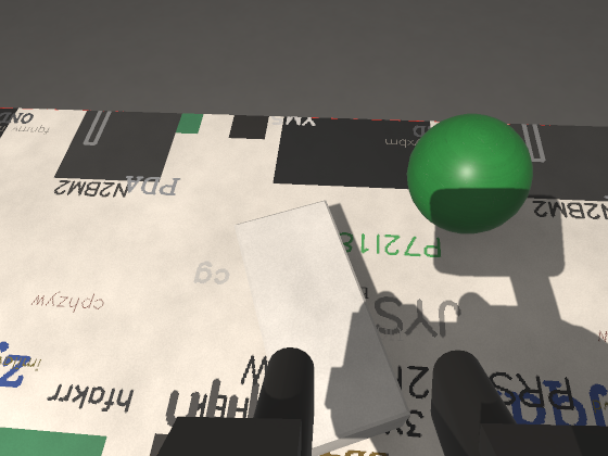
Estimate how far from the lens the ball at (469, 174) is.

22.6 centimetres

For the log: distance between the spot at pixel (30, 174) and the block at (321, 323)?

23.5 centimetres

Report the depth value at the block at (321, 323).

21.8 centimetres

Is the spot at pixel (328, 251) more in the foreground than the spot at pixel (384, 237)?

yes

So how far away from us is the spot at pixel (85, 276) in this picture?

27.6 centimetres

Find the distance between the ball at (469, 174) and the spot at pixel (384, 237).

6.9 centimetres

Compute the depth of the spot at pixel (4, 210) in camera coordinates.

30.6 centimetres

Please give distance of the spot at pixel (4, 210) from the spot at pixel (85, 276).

8.2 centimetres

